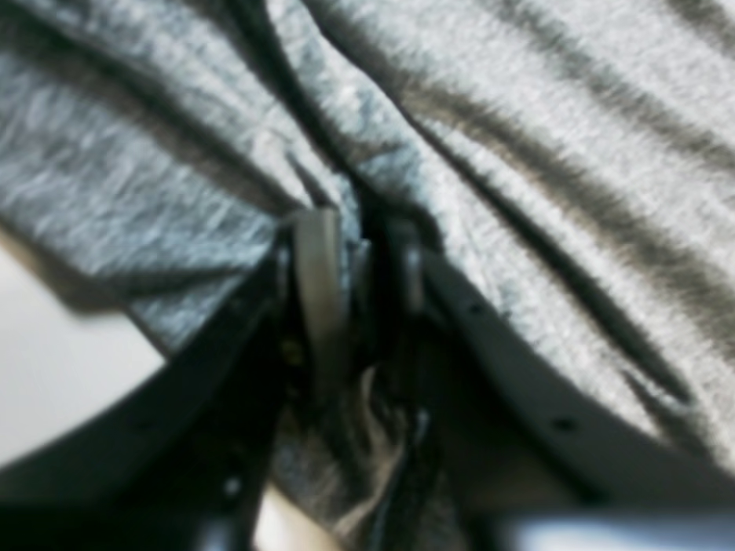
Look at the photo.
What distance is point 710,320 from the camera at? (in mm) A rough figure will do.
158
From the viewpoint of this shot, is point 451,137 under 300 millimeters away?
Yes
Estimate how far from the lens point 30,22 is. (in mm) A rough figure will do.
111
Find the depth of point 18,490. (in mm) A rough figure will do.
45
Find the depth of point 114,257. (in mm) A rough figure will do.
113
need distance point 696,320 to point 710,320
(in mm) A rough figure will do.
6
Say the depth of point 604,335. (in mm) A rough figure will do.
151
Let me know the depth of point 696,320. (in mm) A rough figure will do.
157
